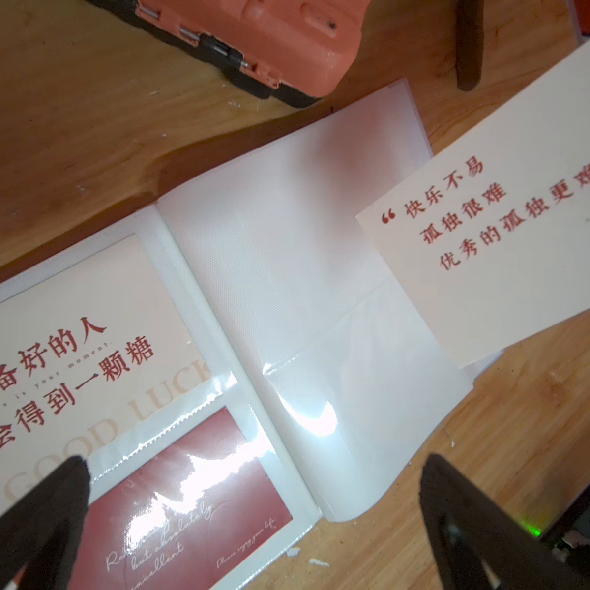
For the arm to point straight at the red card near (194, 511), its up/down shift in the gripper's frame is 0.126m down.
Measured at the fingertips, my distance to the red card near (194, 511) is 0.147m.
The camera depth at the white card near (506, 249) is 0.158m.
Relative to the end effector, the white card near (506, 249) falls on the right.
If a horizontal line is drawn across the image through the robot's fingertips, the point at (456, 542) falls below it.
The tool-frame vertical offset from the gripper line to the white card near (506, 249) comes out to 0.031m up.
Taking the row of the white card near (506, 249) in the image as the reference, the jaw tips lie below it.
